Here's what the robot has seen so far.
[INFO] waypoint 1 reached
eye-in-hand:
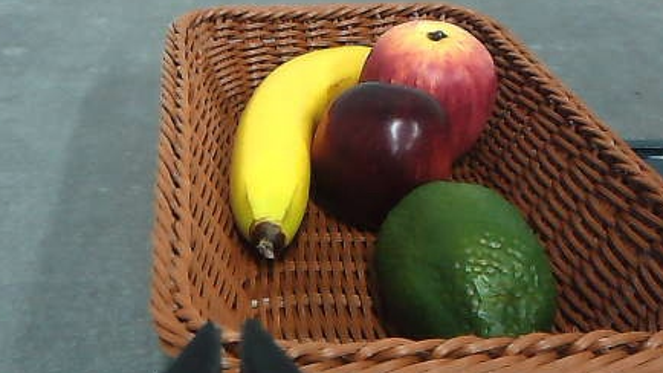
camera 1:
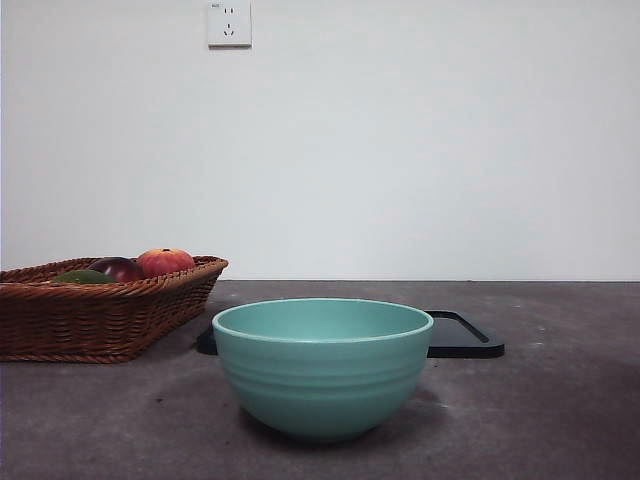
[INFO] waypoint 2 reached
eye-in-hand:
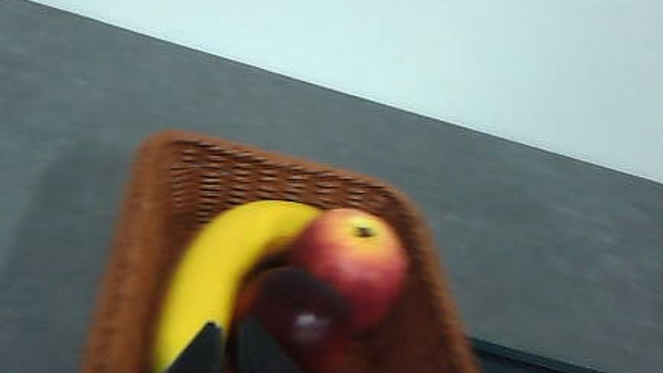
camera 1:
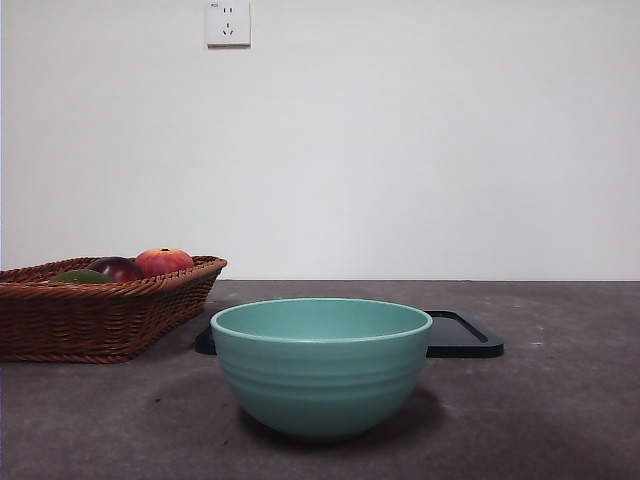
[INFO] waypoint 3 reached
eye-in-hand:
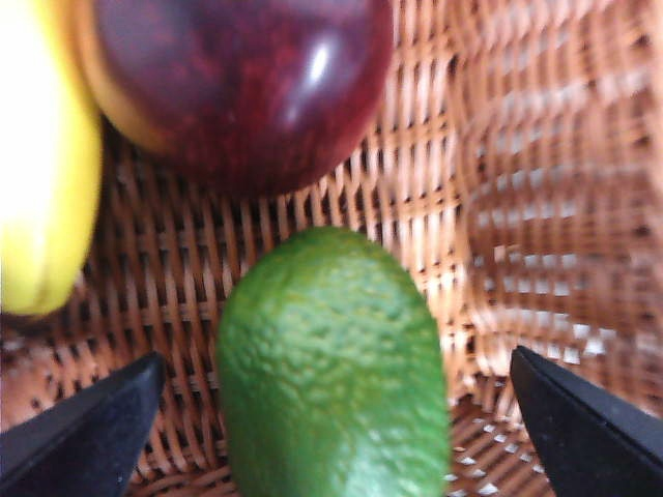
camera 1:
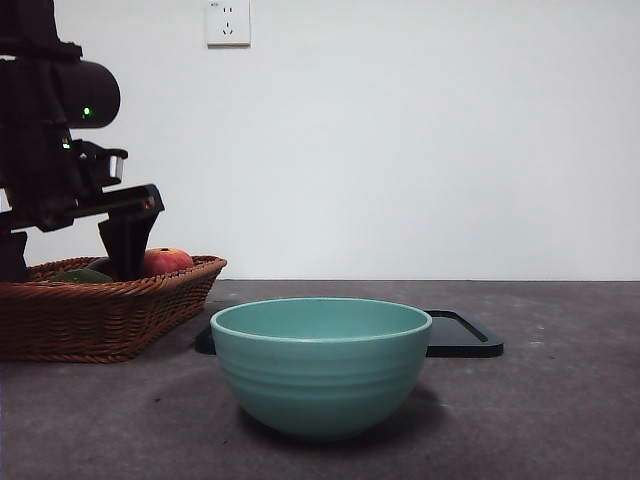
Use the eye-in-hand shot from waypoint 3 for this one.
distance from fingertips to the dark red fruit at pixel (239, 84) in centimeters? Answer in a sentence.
I'd put it at 7.3 cm.

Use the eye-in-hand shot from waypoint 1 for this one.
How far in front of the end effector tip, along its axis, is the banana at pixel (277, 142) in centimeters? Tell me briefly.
19.9 cm forward.

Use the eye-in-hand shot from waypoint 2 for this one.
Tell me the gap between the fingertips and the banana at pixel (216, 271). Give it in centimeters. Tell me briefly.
Approximately 26.0 cm.

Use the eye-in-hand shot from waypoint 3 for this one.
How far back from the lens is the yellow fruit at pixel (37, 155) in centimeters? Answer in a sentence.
The camera is 10.1 cm from the yellow fruit at pixel (37, 155).

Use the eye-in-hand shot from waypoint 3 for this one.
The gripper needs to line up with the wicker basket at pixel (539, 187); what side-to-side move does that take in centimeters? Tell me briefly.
Looks like 5.3 cm right.

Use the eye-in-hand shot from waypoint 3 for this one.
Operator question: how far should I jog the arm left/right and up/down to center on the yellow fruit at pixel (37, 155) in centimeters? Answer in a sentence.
Shift 6.6 cm left and 5.4 cm up.

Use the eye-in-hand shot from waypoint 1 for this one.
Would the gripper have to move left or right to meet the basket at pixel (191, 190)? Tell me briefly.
From what I can see, left.

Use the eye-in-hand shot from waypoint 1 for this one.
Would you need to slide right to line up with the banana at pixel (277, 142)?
yes

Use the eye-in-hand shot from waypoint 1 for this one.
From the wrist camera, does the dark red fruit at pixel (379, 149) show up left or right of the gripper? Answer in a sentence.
The answer is right.

